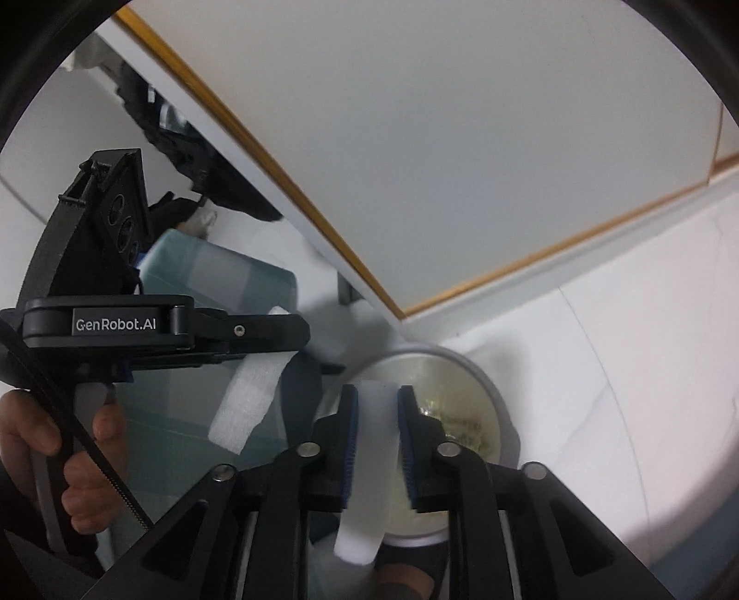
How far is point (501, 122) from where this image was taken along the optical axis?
19.3cm

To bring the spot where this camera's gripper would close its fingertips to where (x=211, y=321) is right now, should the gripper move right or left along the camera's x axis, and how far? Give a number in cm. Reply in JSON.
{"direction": "left", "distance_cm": 6.6}

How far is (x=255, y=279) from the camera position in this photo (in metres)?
0.345

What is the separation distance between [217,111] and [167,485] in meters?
0.298

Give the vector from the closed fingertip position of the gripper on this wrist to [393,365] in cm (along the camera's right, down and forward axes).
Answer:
(1.7, 1.3, 18.0)

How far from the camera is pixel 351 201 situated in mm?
247

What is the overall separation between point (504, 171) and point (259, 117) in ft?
0.762

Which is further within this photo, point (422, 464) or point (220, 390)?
point (220, 390)

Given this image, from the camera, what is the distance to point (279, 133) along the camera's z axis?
175 millimetres

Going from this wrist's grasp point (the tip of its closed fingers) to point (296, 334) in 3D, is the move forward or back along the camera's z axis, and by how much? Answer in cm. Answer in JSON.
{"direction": "forward", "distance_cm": 2.2}

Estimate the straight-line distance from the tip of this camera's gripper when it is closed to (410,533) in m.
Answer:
0.162

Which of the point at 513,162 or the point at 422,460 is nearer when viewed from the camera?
the point at 422,460

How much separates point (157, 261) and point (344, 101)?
0.790ft

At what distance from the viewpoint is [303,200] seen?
23.4 cm

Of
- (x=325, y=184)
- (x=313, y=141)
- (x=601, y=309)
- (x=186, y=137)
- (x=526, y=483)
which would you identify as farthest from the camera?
(x=601, y=309)

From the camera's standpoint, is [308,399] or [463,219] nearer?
[463,219]

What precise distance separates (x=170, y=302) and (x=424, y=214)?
9.94 inches

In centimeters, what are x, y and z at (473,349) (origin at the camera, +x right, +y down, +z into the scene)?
(16.7, 5.0, 47.2)

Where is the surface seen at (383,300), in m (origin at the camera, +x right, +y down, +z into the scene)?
(0.008, -0.027, 0.381)

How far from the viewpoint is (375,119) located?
18.3cm

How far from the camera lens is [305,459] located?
0.234 ft

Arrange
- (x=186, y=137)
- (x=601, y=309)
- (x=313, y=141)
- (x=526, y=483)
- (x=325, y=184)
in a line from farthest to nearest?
(x=601, y=309) → (x=186, y=137) → (x=325, y=184) → (x=313, y=141) → (x=526, y=483)

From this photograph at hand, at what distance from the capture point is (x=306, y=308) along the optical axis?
0.709 m

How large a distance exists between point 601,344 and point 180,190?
8.260 feet

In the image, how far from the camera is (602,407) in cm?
32.0

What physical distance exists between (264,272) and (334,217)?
15.9cm

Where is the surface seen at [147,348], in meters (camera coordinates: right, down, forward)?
(-0.080, 0.010, 0.075)
